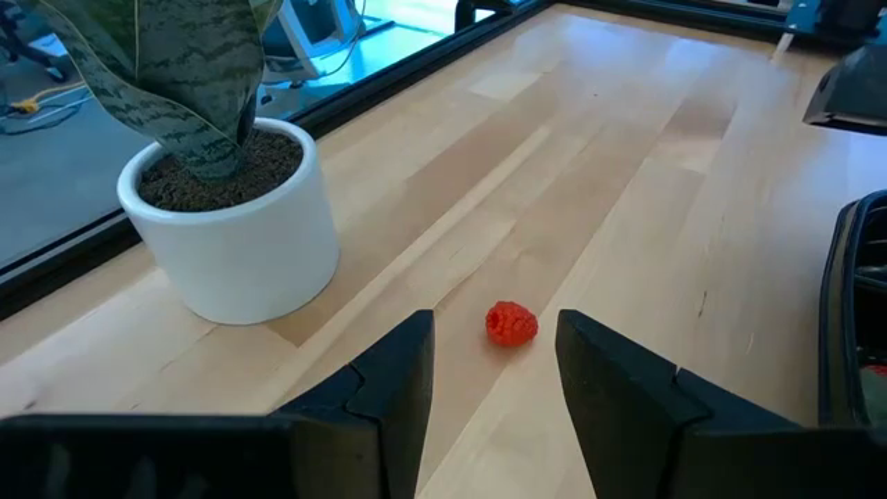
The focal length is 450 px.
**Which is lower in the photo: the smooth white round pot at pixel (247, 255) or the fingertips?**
the fingertips

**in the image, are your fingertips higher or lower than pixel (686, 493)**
higher

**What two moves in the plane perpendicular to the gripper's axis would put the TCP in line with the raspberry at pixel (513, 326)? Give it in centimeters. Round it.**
2 cm to the right, 6 cm down

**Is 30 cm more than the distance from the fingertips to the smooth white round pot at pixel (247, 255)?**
yes

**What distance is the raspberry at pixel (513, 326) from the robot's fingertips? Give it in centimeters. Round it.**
12 cm

